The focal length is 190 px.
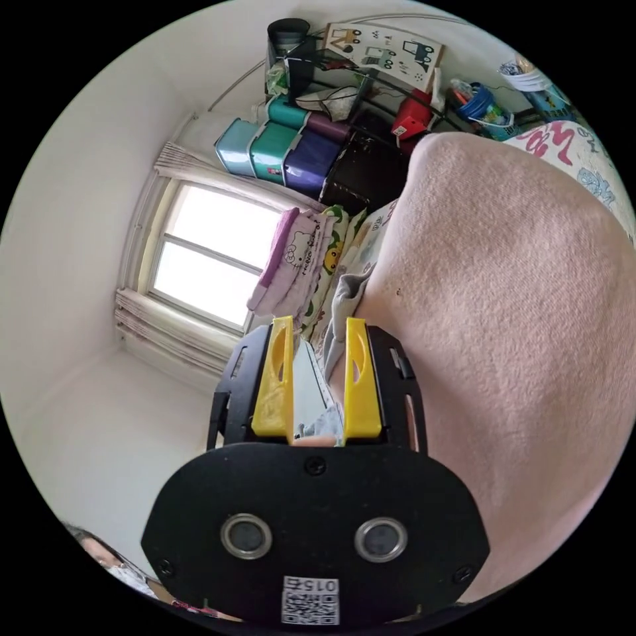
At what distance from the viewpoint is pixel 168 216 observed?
1.788m

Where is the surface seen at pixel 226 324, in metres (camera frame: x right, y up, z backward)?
(-1.239, -0.031, -2.364)

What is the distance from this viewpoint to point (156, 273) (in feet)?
6.745

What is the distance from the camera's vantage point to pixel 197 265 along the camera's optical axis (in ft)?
6.948

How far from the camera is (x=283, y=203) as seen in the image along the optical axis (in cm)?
166.5

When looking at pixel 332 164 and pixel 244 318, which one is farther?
pixel 244 318

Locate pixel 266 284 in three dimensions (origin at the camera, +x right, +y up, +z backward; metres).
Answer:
(-0.393, 0.289, -1.397)

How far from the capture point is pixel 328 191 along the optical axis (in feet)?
4.553

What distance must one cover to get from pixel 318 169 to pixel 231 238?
136.7cm

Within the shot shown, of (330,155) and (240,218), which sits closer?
(330,155)

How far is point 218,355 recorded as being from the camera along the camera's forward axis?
2.153m

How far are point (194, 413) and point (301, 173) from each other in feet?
9.780

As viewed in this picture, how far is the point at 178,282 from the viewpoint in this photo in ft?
7.068

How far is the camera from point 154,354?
2.139 meters

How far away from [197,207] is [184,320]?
1471 mm

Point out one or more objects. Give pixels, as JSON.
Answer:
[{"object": "pink garment", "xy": [504, 318]}]

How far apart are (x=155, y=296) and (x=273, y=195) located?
219.7 centimetres
